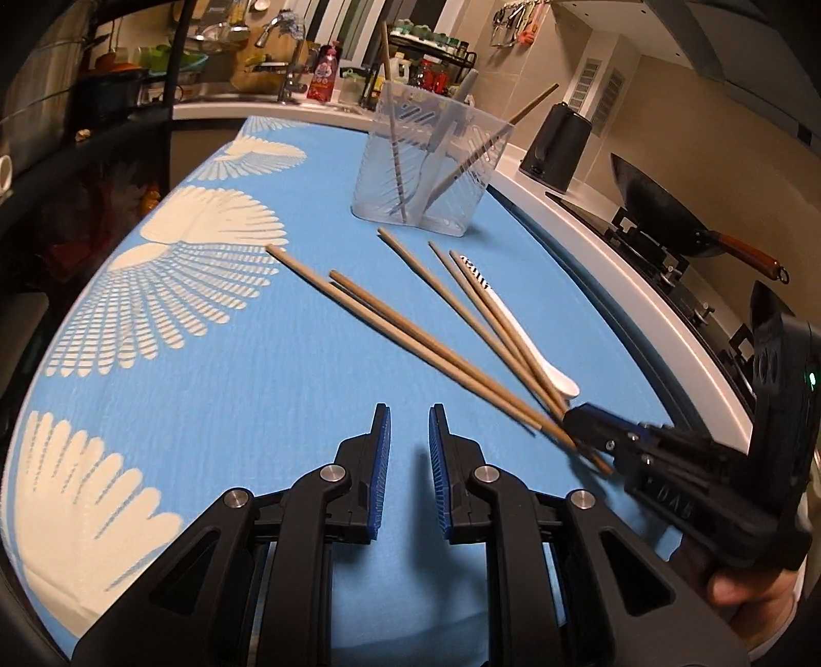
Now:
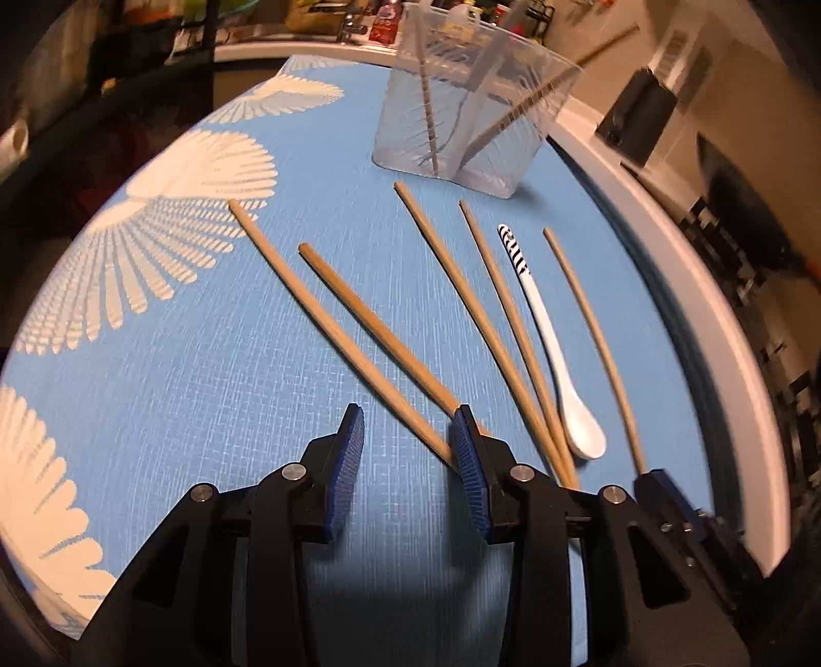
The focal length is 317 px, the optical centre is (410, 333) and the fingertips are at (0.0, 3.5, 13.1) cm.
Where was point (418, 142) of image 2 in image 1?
[390, 198]
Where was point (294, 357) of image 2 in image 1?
[350, 364]
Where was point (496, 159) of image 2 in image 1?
[452, 205]
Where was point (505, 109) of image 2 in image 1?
[457, 164]
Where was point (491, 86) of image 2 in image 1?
[447, 146]
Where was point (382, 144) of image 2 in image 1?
[359, 200]
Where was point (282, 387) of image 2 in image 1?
[340, 392]
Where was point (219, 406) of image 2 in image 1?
[291, 409]
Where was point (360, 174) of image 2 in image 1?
[348, 224]
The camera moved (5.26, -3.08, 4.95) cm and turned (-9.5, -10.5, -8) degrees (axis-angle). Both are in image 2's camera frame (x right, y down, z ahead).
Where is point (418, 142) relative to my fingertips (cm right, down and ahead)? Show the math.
Same point in image 1: (390, 198)
Lens distortion: significant, but it mostly cancels in the depth
Corrected for the turn = (390, 198) rotated by (9.5, 10.5, 8) degrees = (474, 131)
Shift in x = 474 − 418 = 56 px
Pixels from centre = 474 − 410 = 64 px
Depth = (focal length × move right − pixels from centre × move ahead) ÷ shift = (317 × 5.26 − 64 × 4.95) ÷ 56 = (1667.42 − 316.8) ÷ 56 = 1350.62 ÷ 56 = 24.1 cm
Right of the camera ≈ 0.7 cm
Down from the camera ≈ -16.8 cm
Offset = (right, down, depth) − fingertips = (0.7, -16.8, 24.1) − (0.0, 3.5, 13.1) = (0.7, -20.3, 11.0) cm
Between the fingers? no
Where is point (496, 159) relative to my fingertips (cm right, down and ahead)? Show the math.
Same point in image 1: (452, 205)
Lens distortion: too large to triangulate
Estimated depth ≈ 24.7 cm
Right of the camera ≈ 7.7 cm
Down from the camera ≈ -15.8 cm
Offset = (right, down, depth) − fingertips = (7.7, -15.8, 24.7) − (0.0, 3.5, 13.1) = (7.7, -19.3, 11.6) cm
Between the fingers? no
